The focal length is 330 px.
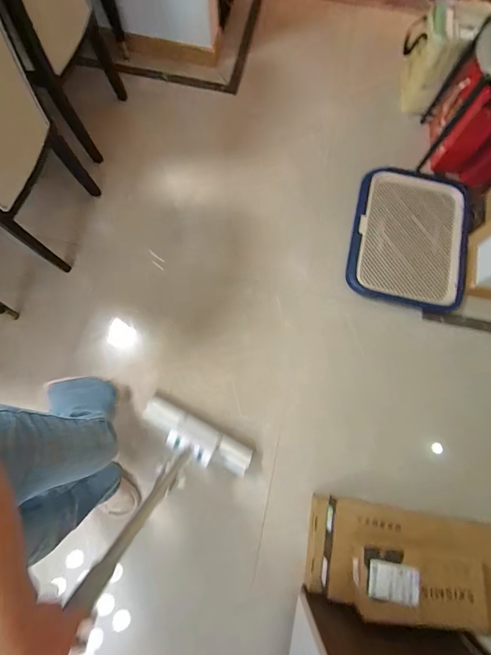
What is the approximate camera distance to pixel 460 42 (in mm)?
1245

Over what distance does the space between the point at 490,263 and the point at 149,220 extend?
4.628ft

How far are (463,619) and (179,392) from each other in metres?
1.002

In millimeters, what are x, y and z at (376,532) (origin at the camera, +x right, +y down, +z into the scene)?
(387, 604, 990)

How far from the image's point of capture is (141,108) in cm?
162.5

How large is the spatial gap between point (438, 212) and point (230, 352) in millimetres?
997

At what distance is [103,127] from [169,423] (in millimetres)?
1481

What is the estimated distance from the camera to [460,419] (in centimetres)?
120.2

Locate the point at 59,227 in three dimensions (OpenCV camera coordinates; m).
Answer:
(-0.835, -0.448, 1.503)

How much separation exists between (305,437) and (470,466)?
22.00 inches

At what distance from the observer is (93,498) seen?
0.924 metres

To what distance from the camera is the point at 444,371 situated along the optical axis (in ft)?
4.104

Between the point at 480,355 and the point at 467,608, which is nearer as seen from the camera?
the point at 467,608

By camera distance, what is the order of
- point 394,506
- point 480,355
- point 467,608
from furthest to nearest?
point 480,355
point 394,506
point 467,608

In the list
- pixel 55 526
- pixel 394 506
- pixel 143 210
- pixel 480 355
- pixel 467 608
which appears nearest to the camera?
pixel 55 526

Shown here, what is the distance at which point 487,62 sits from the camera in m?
1.061

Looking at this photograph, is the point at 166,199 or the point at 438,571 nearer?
the point at 438,571

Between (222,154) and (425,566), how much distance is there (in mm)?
1803

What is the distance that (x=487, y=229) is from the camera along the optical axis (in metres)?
1.215

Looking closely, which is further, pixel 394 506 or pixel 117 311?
pixel 117 311

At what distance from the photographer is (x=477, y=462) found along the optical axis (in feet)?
3.738

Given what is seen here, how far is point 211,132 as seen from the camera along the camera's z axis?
5.569 feet

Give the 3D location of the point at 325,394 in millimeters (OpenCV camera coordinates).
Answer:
(314, 264, 1318)
